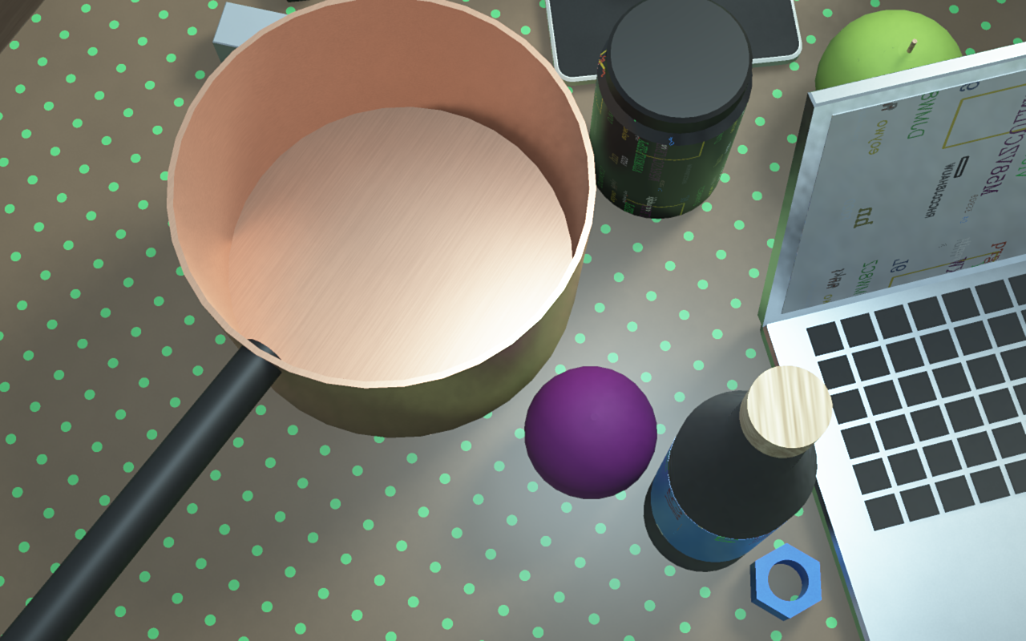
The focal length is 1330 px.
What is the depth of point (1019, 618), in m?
0.66
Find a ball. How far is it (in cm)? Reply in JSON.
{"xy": [590, 433], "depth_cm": 63.3}
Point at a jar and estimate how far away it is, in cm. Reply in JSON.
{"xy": [668, 105], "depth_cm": 62.5}
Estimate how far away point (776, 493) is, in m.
0.52
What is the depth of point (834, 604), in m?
0.67
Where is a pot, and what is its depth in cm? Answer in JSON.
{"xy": [359, 243], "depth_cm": 72.8}
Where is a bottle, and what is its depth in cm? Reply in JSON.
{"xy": [737, 469], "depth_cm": 51.4}
